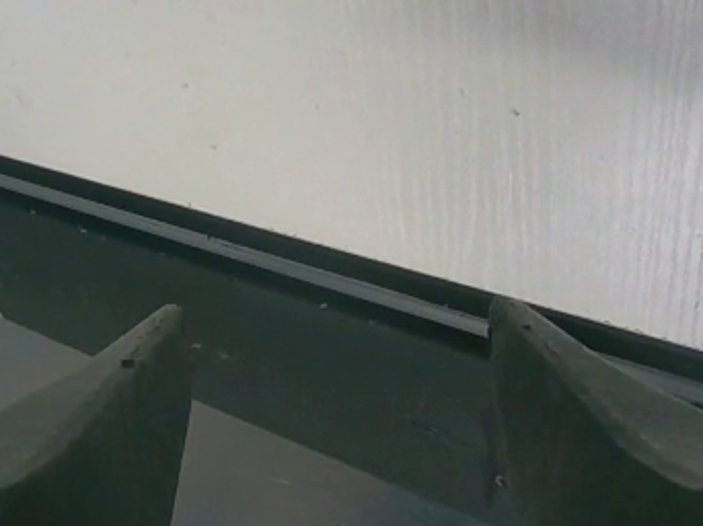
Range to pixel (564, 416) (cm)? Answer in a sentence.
It's about 10.2 cm away.

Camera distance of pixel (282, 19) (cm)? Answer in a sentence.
Pixel (282, 19) sits about 26.1 cm away.

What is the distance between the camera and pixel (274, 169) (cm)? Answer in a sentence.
The camera is 31.6 cm from pixel (274, 169).

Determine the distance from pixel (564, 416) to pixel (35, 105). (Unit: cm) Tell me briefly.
Approximately 33.5 cm.

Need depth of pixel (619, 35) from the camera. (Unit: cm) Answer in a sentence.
Pixel (619, 35) sits about 20.8 cm away.

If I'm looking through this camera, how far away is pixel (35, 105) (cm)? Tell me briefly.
Maybe 37.2 cm.

